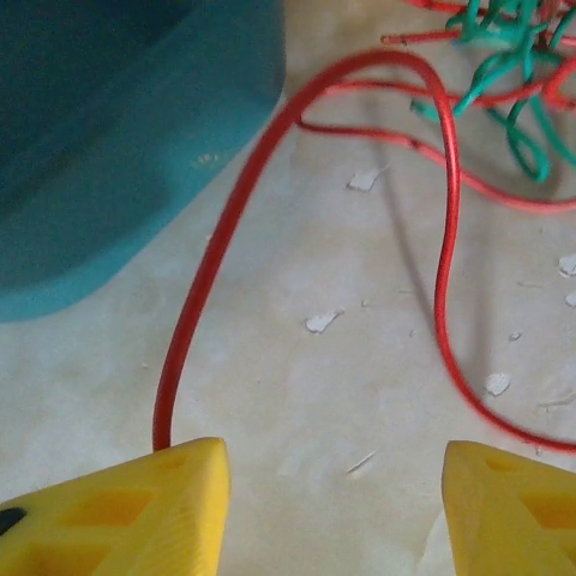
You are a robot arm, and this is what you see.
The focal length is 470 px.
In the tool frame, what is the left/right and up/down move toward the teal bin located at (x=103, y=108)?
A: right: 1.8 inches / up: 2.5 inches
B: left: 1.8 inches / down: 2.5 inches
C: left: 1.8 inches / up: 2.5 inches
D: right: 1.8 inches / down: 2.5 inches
C
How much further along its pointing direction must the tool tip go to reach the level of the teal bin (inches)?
1.0 inches
